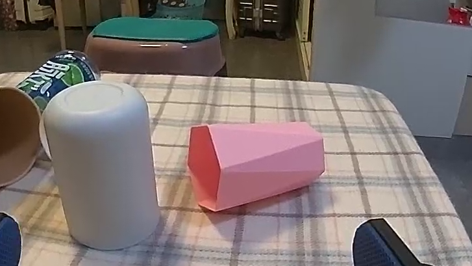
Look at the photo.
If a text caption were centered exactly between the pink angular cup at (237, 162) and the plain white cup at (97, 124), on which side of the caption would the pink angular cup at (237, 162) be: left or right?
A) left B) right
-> B) right
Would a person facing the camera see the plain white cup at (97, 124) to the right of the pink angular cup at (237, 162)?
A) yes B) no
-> A) yes
